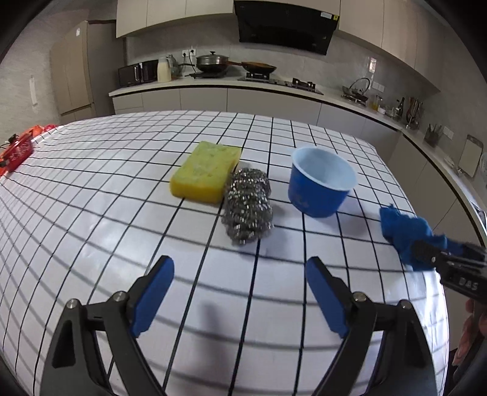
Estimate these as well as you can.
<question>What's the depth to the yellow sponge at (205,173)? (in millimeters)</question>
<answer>approx. 206 mm</answer>
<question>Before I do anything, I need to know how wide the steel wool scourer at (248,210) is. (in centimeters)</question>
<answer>approx. 4.2 cm</answer>
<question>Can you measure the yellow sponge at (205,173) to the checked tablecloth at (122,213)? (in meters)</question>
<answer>approx. 0.110 m</answer>
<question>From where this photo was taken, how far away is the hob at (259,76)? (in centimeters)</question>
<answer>approx. 134.5 cm</answer>
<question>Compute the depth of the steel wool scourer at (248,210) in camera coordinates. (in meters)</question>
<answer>approx. 0.158 m</answer>
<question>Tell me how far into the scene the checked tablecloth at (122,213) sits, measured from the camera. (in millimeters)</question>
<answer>approx. 187 mm</answer>
